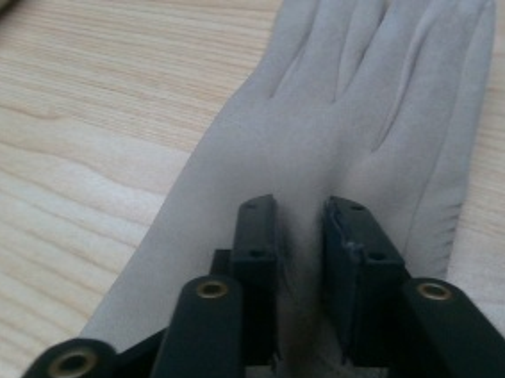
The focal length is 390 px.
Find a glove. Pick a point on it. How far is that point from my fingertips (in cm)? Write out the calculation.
Where the fingertips would meet: at (292, 243), depth: about 11.2 cm
Glove: at (347, 120), depth: about 12.4 cm
Forward = object depth - fingertip depth = 12.4 - 11.2 = 1.2 cm
Right of the fingertips: about 1.9 cm
Down from the fingertips: about -3.8 cm
Straight-line distance = sqrt(forward^2 + right^2 + down^2) = sqrt(1.2^2 + 1.9^2 + (-3.8)^2) = 4.4 cm
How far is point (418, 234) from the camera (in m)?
0.100
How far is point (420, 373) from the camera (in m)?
0.062
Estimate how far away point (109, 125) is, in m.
0.148
